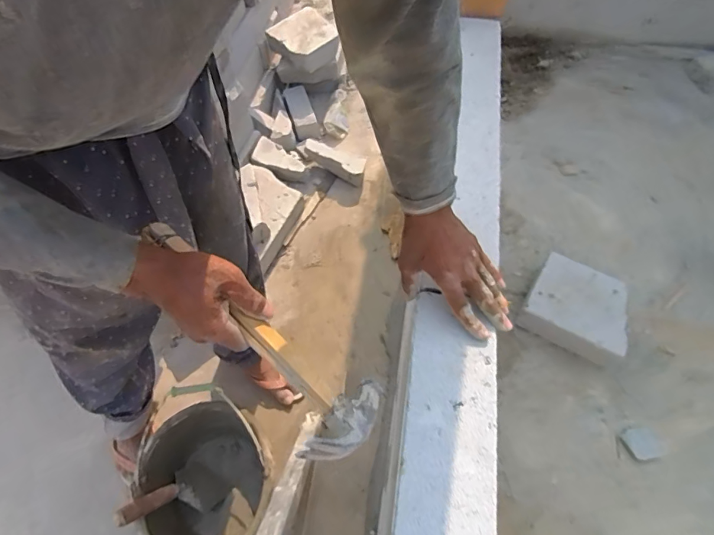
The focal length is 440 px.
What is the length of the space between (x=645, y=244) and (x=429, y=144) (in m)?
1.217

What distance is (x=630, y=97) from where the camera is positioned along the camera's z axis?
1.718 metres

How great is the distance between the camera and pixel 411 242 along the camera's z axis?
50.6cm

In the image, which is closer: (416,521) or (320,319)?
(416,521)

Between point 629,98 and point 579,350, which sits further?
point 629,98

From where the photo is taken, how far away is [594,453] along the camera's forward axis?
1036 millimetres

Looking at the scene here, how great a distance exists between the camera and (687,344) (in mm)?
1174

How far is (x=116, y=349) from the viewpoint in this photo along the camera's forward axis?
0.756m

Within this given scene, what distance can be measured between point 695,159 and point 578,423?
3.719 ft

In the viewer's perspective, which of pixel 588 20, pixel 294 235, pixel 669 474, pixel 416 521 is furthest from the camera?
pixel 588 20

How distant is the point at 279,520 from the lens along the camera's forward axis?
24.37 inches

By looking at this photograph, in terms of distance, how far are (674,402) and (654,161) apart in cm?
87.2

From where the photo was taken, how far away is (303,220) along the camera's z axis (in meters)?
1.369

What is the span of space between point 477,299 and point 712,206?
1434 mm

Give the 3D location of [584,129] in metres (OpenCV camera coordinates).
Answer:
(0.831, -0.504, 1.592)

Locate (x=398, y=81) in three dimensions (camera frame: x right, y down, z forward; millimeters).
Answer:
(36, -163, 383)

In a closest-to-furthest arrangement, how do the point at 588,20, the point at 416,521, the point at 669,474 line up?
the point at 416,521, the point at 669,474, the point at 588,20

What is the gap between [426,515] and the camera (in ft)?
1.418

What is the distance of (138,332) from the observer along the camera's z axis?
777 mm

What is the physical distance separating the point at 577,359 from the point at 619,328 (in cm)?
13.4

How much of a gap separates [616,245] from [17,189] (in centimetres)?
144.6

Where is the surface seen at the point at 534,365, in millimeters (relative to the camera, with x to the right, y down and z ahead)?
(454, 251, 1119)

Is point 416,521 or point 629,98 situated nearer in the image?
point 416,521
